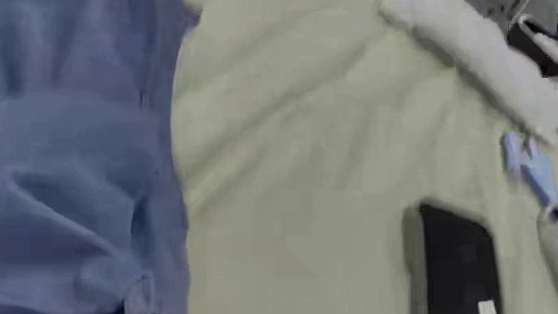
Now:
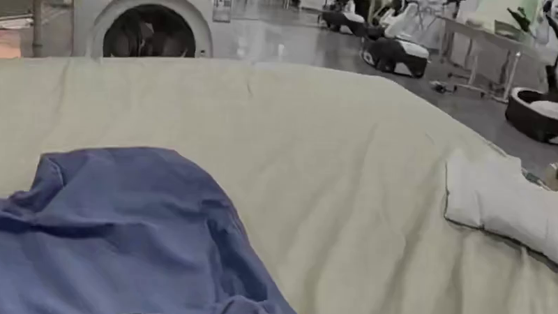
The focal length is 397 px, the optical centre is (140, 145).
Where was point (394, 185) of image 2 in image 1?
out of view
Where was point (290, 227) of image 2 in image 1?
out of view
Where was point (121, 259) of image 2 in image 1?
out of view
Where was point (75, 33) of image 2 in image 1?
out of view
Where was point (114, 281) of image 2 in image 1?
out of view
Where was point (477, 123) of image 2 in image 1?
hidden
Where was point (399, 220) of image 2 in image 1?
out of view
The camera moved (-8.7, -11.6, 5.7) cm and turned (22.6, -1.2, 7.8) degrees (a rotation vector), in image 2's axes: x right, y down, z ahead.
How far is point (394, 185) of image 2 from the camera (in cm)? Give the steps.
Same point in image 1: out of view, so can't triangulate
Estimated depth ≈ 44.6 cm
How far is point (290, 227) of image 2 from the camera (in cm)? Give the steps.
Same point in image 1: out of view, so can't triangulate
Estimated depth ≈ 37.2 cm
